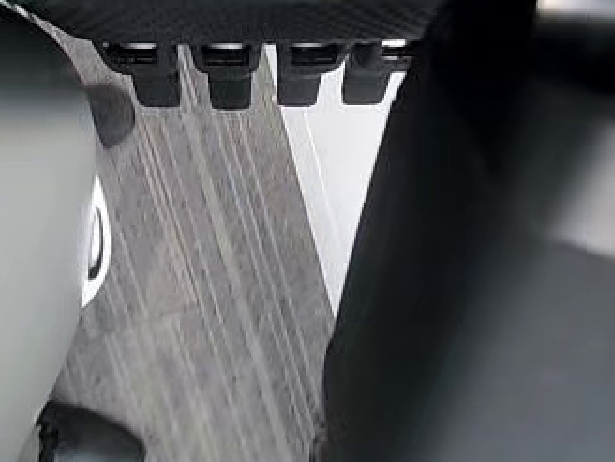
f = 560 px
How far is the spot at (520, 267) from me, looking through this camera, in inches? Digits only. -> 1.9
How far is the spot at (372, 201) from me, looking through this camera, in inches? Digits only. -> 2.7
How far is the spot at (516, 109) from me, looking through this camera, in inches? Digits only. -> 1.8
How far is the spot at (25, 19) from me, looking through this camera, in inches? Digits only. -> 3.8
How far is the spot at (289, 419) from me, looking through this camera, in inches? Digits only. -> 27.4
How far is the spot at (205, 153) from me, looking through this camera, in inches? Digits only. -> 24.4
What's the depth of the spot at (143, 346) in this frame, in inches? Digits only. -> 25.0
